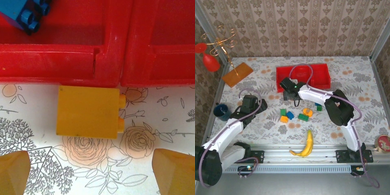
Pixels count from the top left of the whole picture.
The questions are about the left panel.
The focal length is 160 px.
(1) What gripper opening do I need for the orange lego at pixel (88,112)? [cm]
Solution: About 3.8 centimeters.
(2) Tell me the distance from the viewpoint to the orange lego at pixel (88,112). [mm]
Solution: About 98 millimeters.
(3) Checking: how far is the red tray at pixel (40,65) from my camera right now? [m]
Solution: About 0.095 meters.
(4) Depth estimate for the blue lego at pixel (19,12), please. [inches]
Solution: About 4.0 inches.
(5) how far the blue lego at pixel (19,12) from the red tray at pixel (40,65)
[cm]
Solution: About 4.0 centimeters.
